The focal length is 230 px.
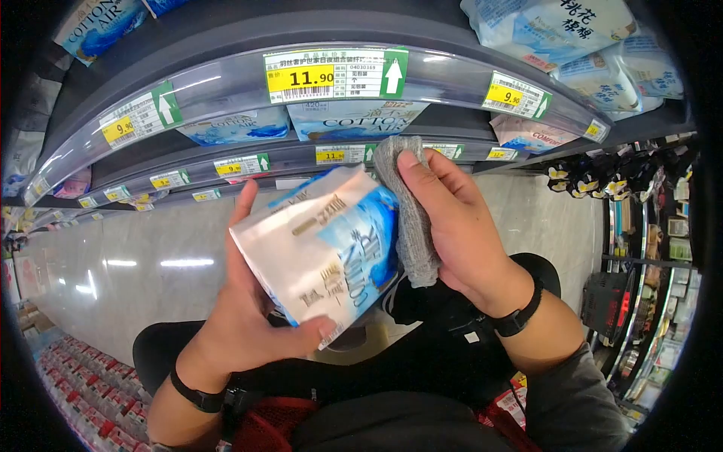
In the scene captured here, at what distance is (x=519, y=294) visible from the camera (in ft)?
0.540

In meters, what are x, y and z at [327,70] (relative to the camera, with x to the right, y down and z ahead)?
(-0.018, -0.094, 0.127)

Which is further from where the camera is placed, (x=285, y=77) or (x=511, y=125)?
(x=511, y=125)

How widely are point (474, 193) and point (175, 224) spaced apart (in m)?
0.897

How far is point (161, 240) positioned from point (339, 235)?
85.2 cm

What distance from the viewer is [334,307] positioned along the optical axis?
181 mm

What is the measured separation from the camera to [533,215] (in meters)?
0.862

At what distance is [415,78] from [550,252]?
1290 millimetres

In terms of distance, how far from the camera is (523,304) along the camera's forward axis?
0.168 metres

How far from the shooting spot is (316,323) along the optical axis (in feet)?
0.541

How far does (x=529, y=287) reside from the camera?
0.550 feet

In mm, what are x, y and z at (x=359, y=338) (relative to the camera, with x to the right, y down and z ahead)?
(13, 388, 667)

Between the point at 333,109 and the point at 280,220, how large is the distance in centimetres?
13.0

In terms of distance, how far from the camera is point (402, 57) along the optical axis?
0.125 meters

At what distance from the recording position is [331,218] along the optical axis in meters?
0.166

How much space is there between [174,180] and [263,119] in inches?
8.81

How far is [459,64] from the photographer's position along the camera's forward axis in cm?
13.2

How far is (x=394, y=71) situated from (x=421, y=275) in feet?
0.510

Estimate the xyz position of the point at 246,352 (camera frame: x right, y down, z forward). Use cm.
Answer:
(-8.9, 11.0, 14.9)
